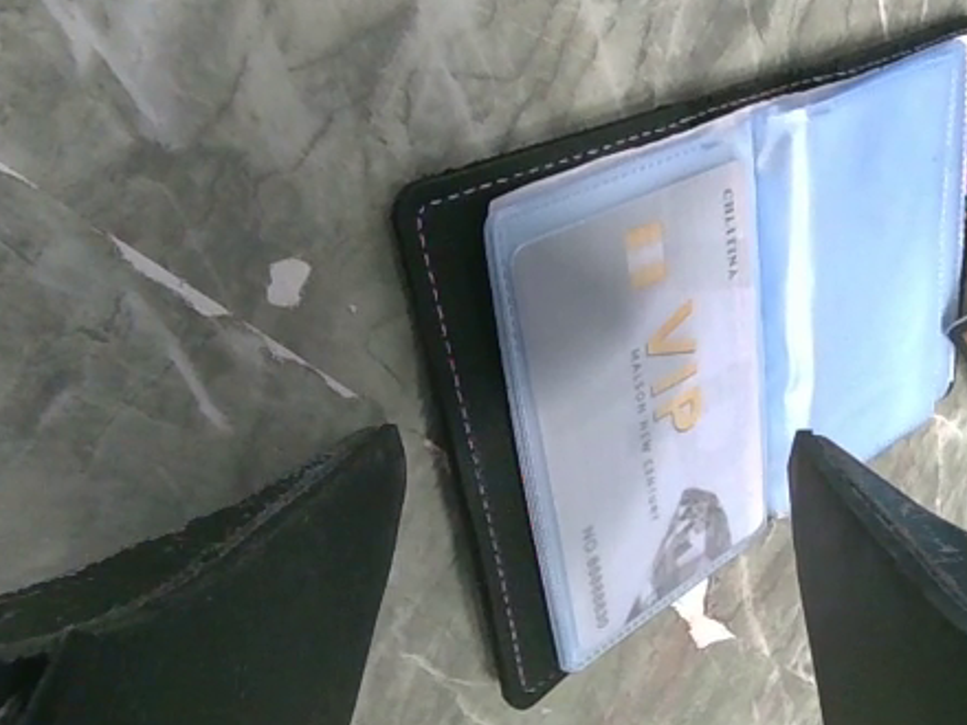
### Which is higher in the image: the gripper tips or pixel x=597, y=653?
The gripper tips are higher in the image.

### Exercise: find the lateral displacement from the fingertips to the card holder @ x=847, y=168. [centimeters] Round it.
Something like 5 centimeters right.

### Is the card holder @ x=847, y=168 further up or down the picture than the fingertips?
The card holder @ x=847, y=168 is further up in the picture.

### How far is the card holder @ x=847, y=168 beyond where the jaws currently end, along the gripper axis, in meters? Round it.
The card holder @ x=847, y=168 is 0.07 meters ahead.

